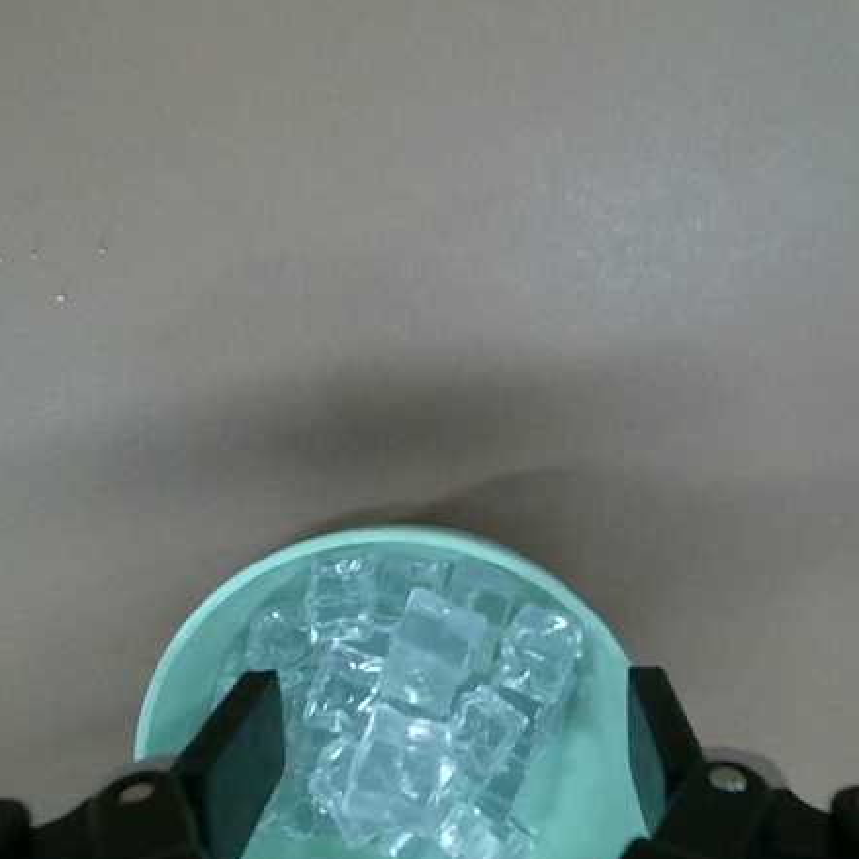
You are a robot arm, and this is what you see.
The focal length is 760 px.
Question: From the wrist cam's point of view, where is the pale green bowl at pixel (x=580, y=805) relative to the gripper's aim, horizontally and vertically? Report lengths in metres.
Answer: Slide 0.033 meters to the right and 0.054 meters down.

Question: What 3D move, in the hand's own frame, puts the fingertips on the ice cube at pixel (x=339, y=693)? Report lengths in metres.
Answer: The hand-frame displacement from the fingertips to the ice cube at pixel (x=339, y=693) is 0.036 meters to the left, 0.025 meters down and 0.052 meters forward.

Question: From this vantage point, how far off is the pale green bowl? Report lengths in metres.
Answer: 0.213 meters, roughly.

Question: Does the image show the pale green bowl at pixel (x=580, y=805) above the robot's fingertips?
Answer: No.

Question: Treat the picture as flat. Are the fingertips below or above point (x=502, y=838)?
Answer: In the picture, the fingertips are above point (x=502, y=838).

